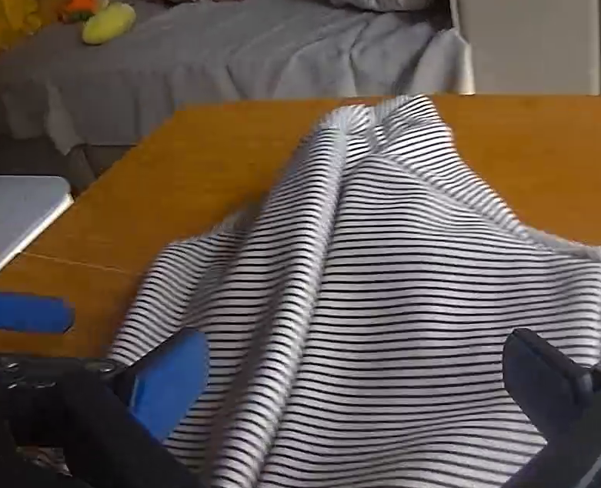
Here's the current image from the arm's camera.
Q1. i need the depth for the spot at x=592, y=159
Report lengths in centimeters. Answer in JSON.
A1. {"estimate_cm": 35.4}

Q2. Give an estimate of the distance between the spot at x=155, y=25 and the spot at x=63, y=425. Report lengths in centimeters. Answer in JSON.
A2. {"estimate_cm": 144.4}

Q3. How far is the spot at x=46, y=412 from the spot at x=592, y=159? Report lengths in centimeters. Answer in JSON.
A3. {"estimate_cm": 37.0}

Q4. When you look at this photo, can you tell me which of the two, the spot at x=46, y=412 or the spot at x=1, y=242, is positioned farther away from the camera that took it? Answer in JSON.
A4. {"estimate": "spot at x=1, y=242"}

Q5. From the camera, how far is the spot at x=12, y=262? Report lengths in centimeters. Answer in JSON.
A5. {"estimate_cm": 43.1}

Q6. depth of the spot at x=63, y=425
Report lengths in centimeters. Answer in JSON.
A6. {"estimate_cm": 8.3}

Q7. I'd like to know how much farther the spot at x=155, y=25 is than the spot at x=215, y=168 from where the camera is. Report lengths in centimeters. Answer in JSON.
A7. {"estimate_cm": 88.8}

